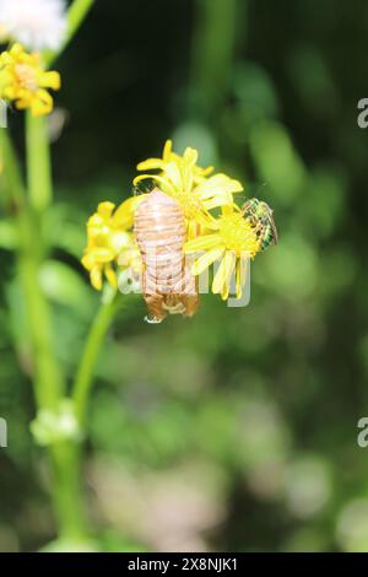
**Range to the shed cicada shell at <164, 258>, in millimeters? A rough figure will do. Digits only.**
231

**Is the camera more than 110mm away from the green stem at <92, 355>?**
yes

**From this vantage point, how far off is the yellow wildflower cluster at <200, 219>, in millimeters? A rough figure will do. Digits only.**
237

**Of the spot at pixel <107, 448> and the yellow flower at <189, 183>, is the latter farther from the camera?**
no

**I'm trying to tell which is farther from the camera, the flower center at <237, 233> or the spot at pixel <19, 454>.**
spot at pixel <19, 454>

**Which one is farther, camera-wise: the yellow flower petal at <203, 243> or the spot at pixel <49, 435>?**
spot at pixel <49, 435>

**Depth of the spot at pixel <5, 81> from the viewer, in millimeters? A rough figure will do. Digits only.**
248

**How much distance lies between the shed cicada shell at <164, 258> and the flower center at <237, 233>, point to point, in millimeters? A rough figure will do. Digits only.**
17

